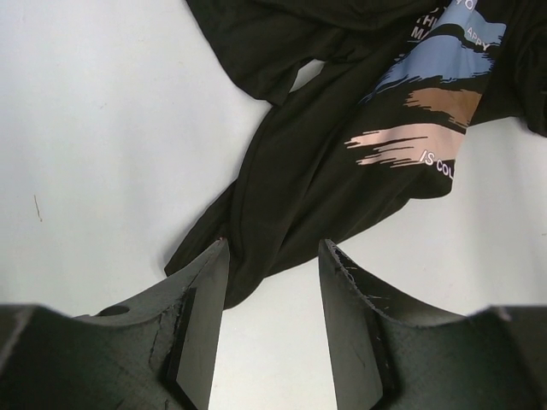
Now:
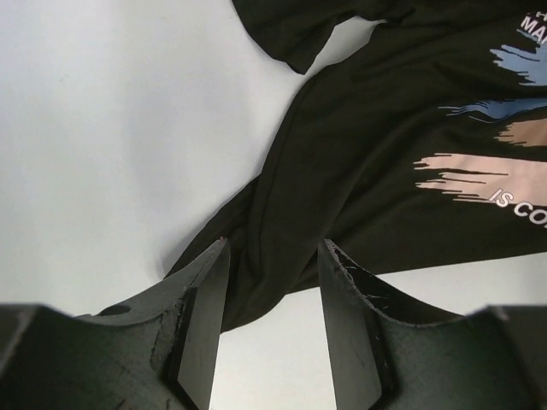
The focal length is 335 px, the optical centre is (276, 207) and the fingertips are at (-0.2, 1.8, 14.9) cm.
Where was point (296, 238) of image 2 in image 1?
[270, 224]
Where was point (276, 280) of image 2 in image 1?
[258, 261]
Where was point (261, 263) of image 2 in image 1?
[243, 248]
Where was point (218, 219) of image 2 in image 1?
[206, 218]
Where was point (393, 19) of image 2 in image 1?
[341, 57]
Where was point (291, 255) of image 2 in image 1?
[268, 239]
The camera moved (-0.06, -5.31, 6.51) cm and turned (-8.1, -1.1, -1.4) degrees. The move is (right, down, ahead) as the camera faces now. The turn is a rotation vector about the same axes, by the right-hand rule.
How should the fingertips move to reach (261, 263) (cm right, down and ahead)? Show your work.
Match in image 1: (243, 248)
Lens distortion: small
With the camera's turn undone = (243, 248) rotated by (8.1, 1.1, 1.4) degrees = (249, 200)
Parallax in y = 200 − 263 = -63 px
Pixels from centre = 200 − 207 = -7 px
Depth = (focal length × move down − pixels from centre × move ahead) ÷ parallax = (335 × (-5.31) − (-7) × 6.51) ÷ (-63) = (-1778.85 − (-45.57)) ÷ (-63) = -1733.28 ÷ (-63) = 27.5 cm
Right of the camera = (x − centre x) × depth ÷ focal length = (261 − 276) × 27.5 ÷ 335 = -1.2 cm
Down from the camera = (y − centre y) × depth ÷ focal length = (263 − 207) × 27.5 ÷ 335 = 4.6 cm
Offset = (right, down, depth) − fingertips = (-1.2, 4.6, 27.5) − (-0.2, 1.8, 14.9) = (-1.0, 2.8, 12.6) cm
Would the fingertips close on that exact spot? no
